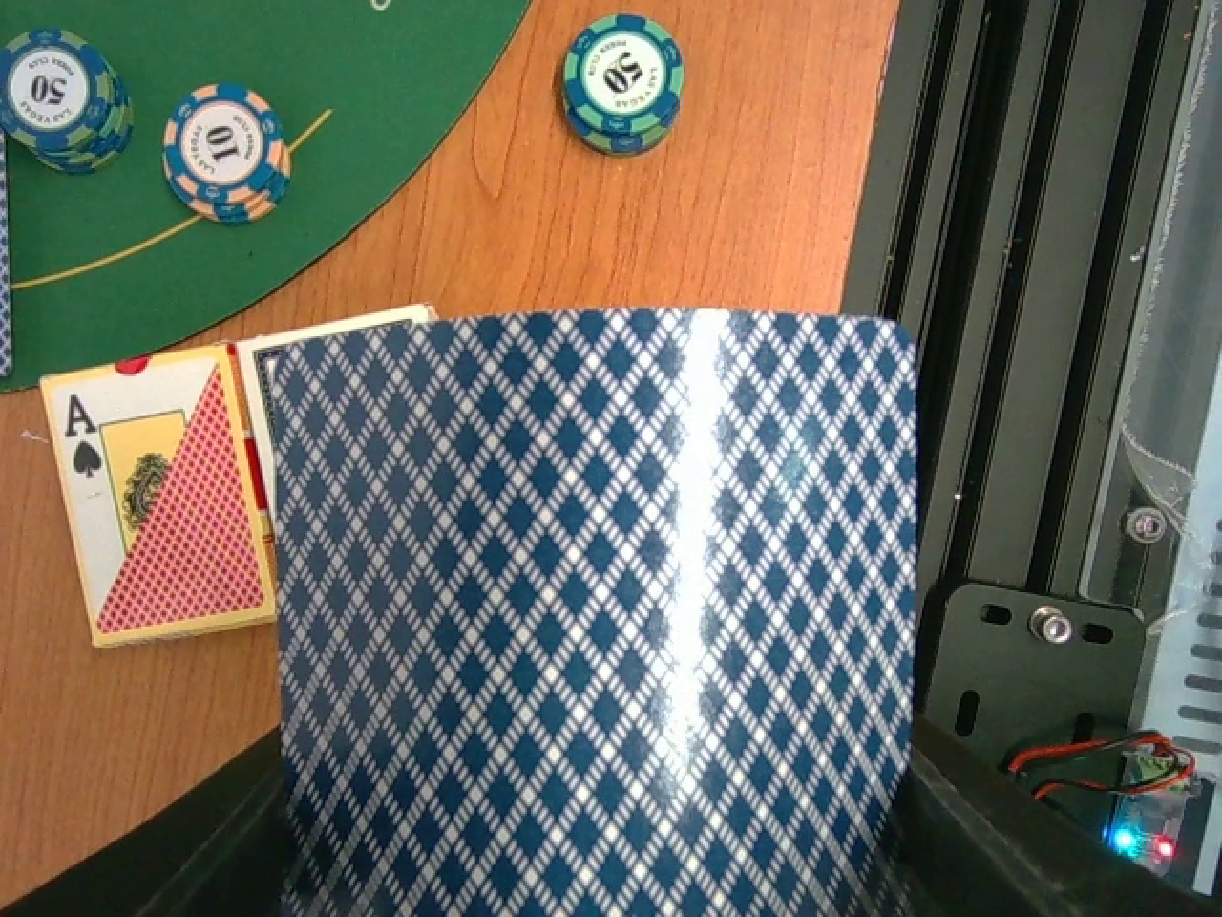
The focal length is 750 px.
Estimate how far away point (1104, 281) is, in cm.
25.9
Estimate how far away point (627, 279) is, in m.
0.26
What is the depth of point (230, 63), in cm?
26.0
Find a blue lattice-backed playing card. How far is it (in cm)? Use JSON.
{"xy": [600, 549], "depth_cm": 5.9}
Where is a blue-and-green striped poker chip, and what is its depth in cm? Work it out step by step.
Position in the image: (638, 115)
Edge pixels: (564, 74), (684, 74)
Size in the image = 684 - 564 = 120 px
Physical size: about 4.0 cm
Depth = focal length * physical size / size in the image = 750 * 4.0 / 120 = 25.0 cm
